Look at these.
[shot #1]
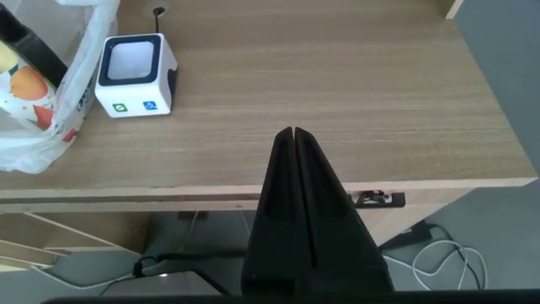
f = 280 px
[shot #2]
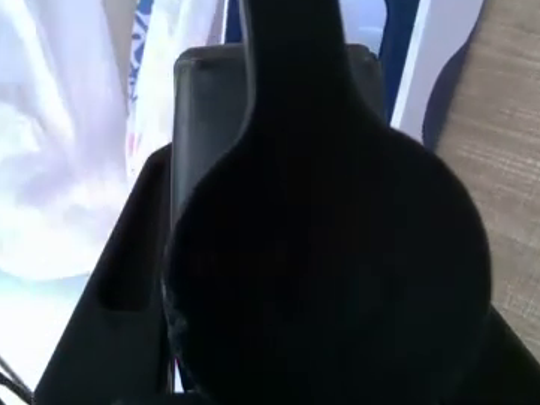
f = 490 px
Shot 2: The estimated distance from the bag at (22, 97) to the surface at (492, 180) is 24.8 cm.
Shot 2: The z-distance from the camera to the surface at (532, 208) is 22.3 cm.
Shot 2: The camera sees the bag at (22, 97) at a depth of 26.1 cm.
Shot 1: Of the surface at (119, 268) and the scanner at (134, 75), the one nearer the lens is the scanner at (134, 75).
